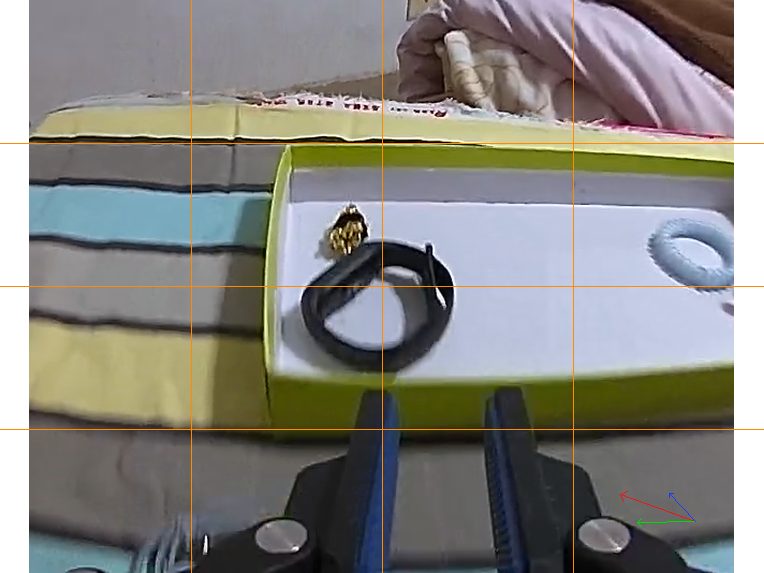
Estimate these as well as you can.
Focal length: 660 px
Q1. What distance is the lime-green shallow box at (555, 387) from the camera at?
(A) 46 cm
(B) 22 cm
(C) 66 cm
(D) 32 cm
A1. (B)

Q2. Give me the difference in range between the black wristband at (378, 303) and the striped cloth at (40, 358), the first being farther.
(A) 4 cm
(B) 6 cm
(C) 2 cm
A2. (A)

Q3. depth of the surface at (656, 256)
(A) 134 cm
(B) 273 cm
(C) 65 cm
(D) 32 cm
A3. (D)

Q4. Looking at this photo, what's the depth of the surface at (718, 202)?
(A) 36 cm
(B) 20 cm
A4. (A)

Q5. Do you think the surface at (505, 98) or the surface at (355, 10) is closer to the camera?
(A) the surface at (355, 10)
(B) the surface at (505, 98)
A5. (B)

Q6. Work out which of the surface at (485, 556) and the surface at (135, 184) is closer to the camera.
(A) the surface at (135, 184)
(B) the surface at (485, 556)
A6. (B)

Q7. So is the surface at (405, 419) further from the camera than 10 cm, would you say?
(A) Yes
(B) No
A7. (A)

